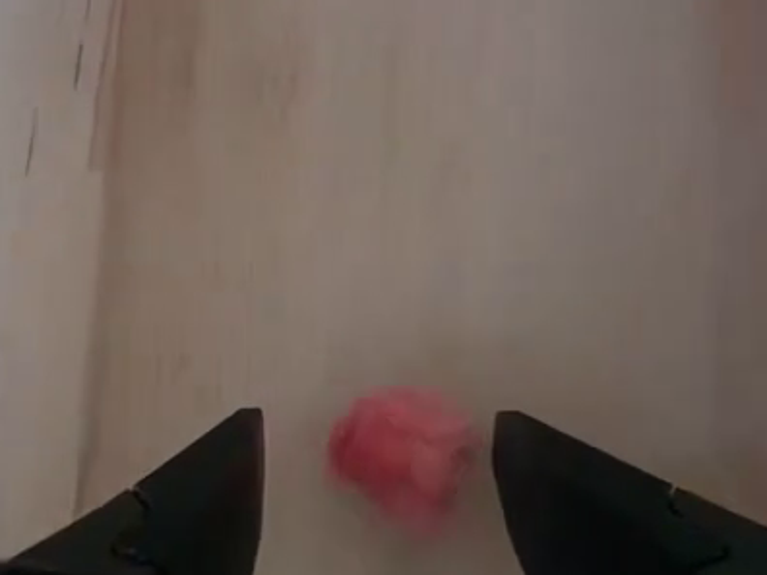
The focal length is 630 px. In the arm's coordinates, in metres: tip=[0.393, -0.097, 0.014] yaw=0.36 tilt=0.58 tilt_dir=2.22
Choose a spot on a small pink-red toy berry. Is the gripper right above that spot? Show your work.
Small pink-red toy berry: pixel (399, 457)
Spot straight below the gripper: (386, 448)
Offset right in the image ≈ 0.002 m
Offset up in the image ≈ -0.002 m
Image right, in the arm's axes = (cos(yaw), sin(yaw)) = (cos(0.36), sin(0.36)) = (0.936, 0.352)
Image up, in the arm's axes = (-sin(yaw), cos(yaw)) = (-0.352, 0.936)
Move = offset right · image right + offset up · image up = 0.002 · (0.936, 0.352) + (-0.002) · (-0.352, 0.936) = (0.003, -0.001) m
New position = tip + move = (0.393, -0.097) + (0.003, -0.001) = (0.396, -0.098) m
Length of the move = √(0.003² + (-0.001)²) = 0.003 m
Lined up (within 0.02 m)? 0.003 < 0.02, so yes
